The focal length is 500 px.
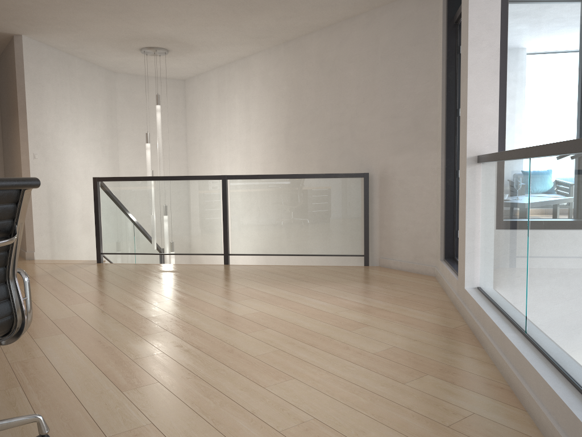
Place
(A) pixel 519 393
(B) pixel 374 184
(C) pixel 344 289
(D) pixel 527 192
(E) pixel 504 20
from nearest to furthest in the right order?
(A) pixel 519 393 < (D) pixel 527 192 < (E) pixel 504 20 < (C) pixel 344 289 < (B) pixel 374 184

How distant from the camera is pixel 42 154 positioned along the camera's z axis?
250 inches

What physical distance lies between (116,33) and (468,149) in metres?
4.55

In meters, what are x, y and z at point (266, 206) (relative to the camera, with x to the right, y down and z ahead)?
(-0.27, -0.13, 5.56)

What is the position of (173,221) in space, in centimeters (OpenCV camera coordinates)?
(-134, 4, 574)

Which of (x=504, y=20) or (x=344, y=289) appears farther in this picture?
(x=344, y=289)

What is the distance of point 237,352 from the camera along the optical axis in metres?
2.83

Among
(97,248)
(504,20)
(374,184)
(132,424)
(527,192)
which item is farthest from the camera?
(97,248)

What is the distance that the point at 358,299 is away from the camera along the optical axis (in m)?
3.99

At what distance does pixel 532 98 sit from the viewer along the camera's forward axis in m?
3.44

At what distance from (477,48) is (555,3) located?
632 millimetres

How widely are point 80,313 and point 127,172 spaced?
5.10 m

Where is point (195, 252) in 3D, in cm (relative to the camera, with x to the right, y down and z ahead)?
(-108, 38, 573)

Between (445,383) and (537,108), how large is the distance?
2091 mm

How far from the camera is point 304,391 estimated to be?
2305 millimetres

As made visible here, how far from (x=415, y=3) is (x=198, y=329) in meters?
3.65

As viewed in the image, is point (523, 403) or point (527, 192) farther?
point (527, 192)

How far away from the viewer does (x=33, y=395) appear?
7.57ft

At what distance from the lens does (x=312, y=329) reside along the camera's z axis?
323 centimetres

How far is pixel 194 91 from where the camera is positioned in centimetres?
866

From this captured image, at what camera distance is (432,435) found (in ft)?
6.24

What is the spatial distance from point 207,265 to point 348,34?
9.84 ft

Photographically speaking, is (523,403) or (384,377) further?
(384,377)
